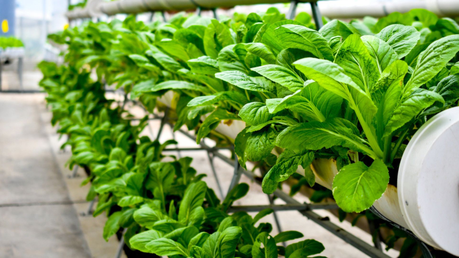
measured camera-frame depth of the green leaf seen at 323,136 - 0.888 m.
